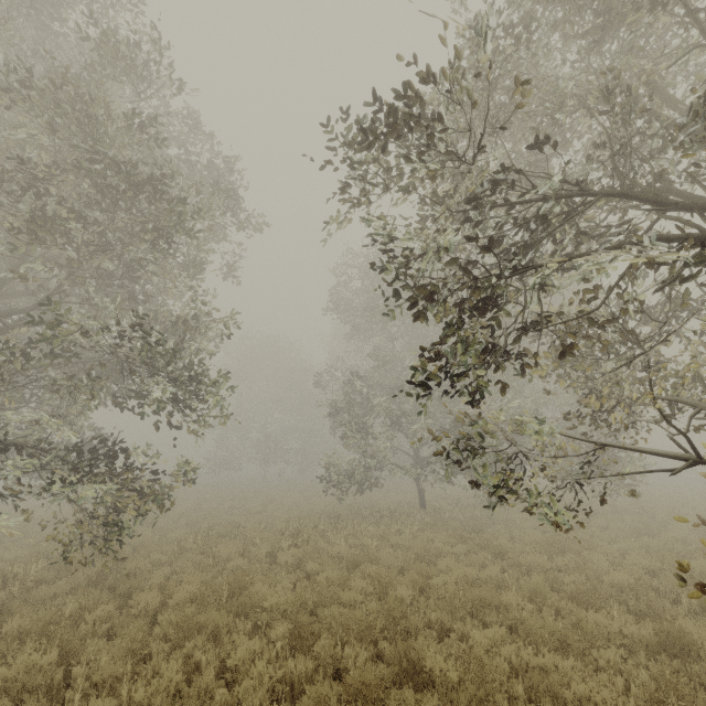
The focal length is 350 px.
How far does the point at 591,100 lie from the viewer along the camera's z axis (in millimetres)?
4609

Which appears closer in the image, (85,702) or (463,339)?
(463,339)

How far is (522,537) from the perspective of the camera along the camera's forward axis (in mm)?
11984

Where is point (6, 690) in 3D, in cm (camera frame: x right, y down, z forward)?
(-476, 462, 484)

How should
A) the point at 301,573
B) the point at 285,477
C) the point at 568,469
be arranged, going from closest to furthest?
the point at 301,573 < the point at 568,469 < the point at 285,477

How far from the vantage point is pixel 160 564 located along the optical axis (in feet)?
33.4

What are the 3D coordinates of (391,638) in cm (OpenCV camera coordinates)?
(64, 482, 596)

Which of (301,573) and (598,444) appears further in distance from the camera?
(301,573)

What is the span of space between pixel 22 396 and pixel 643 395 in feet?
46.4

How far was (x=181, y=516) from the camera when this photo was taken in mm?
17453

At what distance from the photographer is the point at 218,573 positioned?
30.3 ft

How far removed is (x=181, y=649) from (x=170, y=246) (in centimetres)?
704

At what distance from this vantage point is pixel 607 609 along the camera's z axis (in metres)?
6.70

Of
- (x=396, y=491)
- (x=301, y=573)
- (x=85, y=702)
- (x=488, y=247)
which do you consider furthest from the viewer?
(x=396, y=491)

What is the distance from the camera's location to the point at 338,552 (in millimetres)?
10438

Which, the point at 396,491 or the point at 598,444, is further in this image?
the point at 396,491

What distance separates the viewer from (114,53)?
6.85m

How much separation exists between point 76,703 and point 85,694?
68cm

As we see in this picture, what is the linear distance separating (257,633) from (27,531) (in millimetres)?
13711

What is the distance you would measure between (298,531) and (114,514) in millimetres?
6280

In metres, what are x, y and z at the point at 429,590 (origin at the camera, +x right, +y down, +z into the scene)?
(1.65, 5.12, 7.60)
